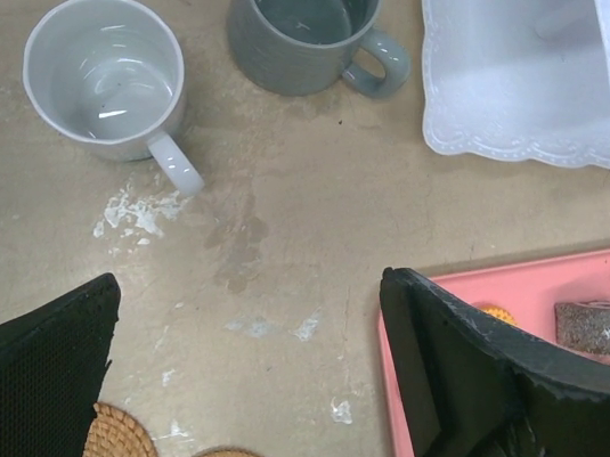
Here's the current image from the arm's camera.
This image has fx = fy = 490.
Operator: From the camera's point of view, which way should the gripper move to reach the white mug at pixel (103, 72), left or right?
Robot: left
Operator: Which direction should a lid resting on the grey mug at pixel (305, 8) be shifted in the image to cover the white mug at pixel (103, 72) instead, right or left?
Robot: left
